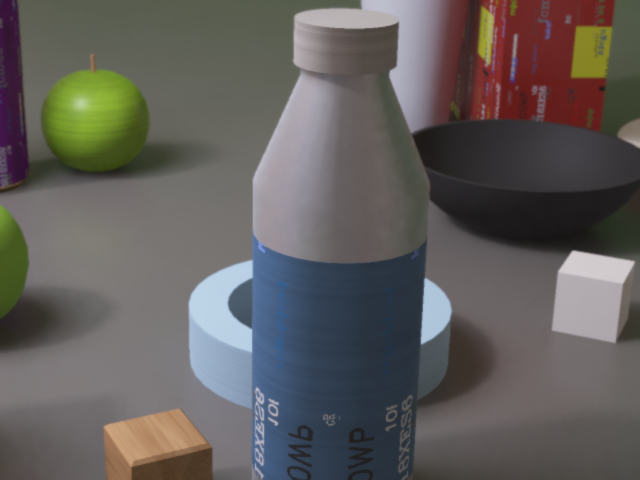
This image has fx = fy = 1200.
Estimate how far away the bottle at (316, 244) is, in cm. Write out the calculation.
Physical size ≈ 5.2 cm
Opposite edges: (253, 243), (426, 246)
Size in pixels = √((426 − 253)² + (246 − 243)²) = 173 px
Depth = focal length × physical size / size in pixels = 1200 × 5.2 / 173 = 36.1 cm
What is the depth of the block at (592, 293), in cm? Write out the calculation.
Physical size ≈ 3.8 cm
Opposite edges: (585, 336), (599, 255)
Size in pixels = √((599 − 585)² + (336 − 255)²) = 82 px
Depth = focal length × physical size / size in pixels = 1200 × 3.8 / 82 = 55.6 cm
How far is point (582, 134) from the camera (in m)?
0.692
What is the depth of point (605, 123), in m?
0.852
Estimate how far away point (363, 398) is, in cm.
35.8
